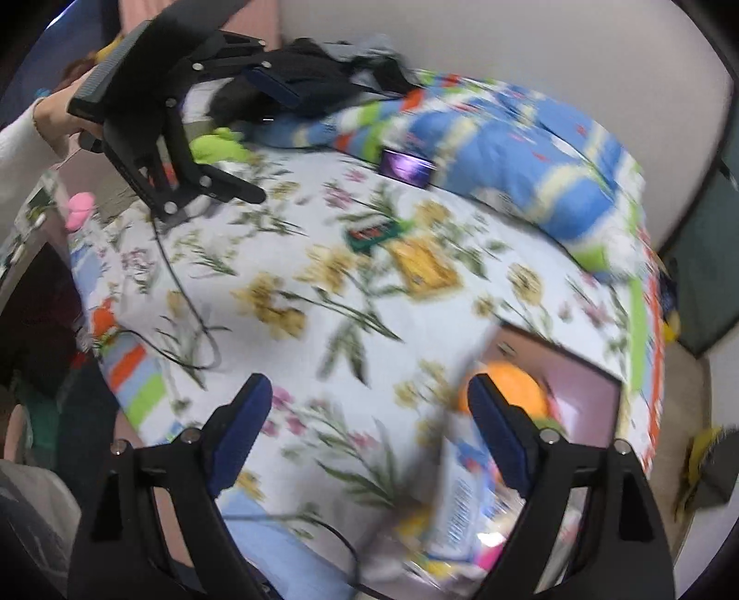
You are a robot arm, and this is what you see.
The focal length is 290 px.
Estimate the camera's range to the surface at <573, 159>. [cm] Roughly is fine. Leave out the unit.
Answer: 53
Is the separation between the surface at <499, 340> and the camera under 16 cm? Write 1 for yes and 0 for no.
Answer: 0
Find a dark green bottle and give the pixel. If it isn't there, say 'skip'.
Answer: skip
